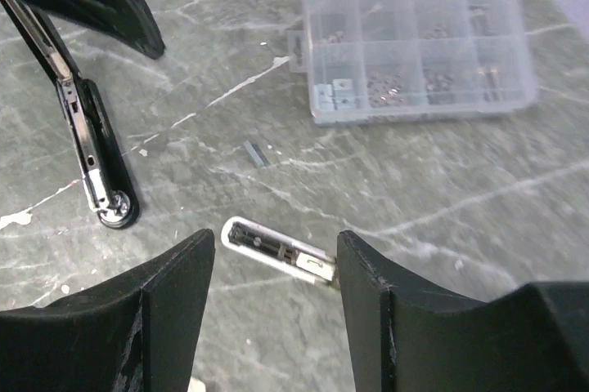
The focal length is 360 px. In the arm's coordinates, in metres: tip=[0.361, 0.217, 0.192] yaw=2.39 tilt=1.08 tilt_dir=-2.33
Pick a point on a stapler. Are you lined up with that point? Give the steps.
Stapler: at (119, 18)
Going straight down, the gripper lands at: (281, 255)
Offset right in the image ≈ -0.090 m
Offset up in the image ≈ 0.128 m
Image right, in the arm's axes = (cos(yaw), sin(yaw)) = (cos(2.39), sin(2.39)) = (-0.731, 0.683)
Image up, in the arm's axes = (-sin(yaw), cos(yaw)) = (-0.683, -0.731)
Move = offset right * image right + offset up * image up = -0.090 * (-0.731, 0.683) + 0.128 * (-0.683, -0.731) = (-0.022, -0.155) m
Goal = tip + move = (0.361, 0.217) + (-0.022, -0.155) = (0.339, 0.062) m
Length of the move = sqrt((-0.022)^2 + (-0.155)^2) = 0.157 m
Lined up (within 0.02 m)? 0.157 >= 0.02, so no
